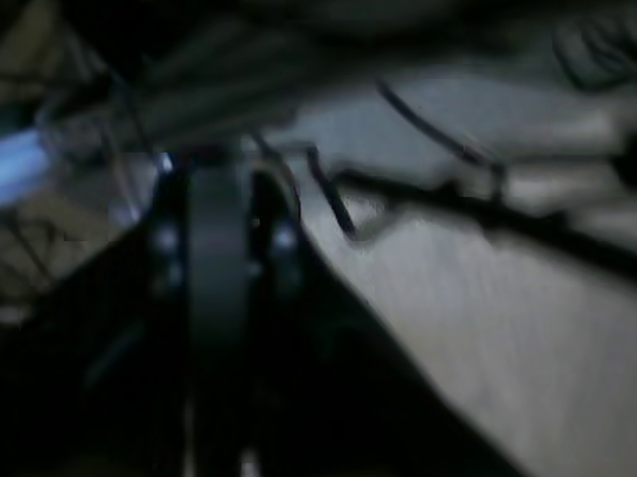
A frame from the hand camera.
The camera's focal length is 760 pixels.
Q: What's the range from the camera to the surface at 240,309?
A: 0.090 m
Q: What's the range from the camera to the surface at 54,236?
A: 0.758 m
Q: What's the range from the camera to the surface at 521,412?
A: 0.999 m
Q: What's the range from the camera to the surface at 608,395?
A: 1.031 m
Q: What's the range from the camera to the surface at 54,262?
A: 0.759 m
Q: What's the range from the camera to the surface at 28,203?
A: 0.745 m
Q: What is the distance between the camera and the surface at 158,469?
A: 0.093 m
